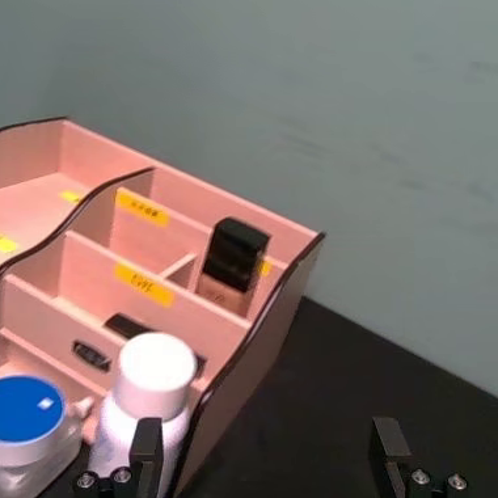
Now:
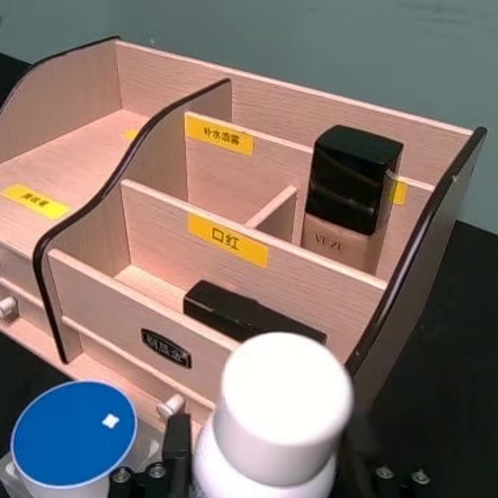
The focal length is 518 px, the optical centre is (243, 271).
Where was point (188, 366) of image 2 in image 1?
[107, 370]
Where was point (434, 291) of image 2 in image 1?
[285, 346]
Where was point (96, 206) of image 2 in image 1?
[44, 247]
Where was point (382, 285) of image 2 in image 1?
[247, 325]
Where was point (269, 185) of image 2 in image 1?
[175, 250]
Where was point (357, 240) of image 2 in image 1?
[234, 295]
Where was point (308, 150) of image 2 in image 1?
[208, 230]
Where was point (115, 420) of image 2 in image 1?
[48, 403]
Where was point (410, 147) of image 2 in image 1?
[276, 238]
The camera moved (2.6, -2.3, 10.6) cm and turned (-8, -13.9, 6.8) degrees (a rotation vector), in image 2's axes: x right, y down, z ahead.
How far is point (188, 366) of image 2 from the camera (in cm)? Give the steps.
Match in image 1: (107, 370)
Lens distortion: small
Corrected for the turn = (107, 370) rotated by (8, 13.9, -6.8) degrees = (245, 302)
Parallax in y = 302 - 366 = -64 px
Pixels from centre = 302 - 271 = 31 px
Depth = (focal length * move down - pixels from centre * move ahead) / parallax = (518 * (-2.3) - 31 * 10.6) / (-64) = (-1191.4 - 328.6) / (-64) = -1520 / (-64) = 23.8 cm
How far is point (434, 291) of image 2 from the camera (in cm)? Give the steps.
Match in image 1: (285, 346)
Lens distortion: small
Corrected for the turn = (285, 346) rotated by (8, 13.9, -6.8) degrees = (420, 262)
Parallax in y = 262 - 291 = -29 px
Pixels from centre = 262 - 271 = -9 px
Depth = (focal length * move down - pixels from centre * move ahead) / parallax = (518 * (-2.3) - (-9) * 10.6) / (-29) = (-1191.4 - (-95.4)) / (-29) = -1096 / (-29) = 37.8 cm
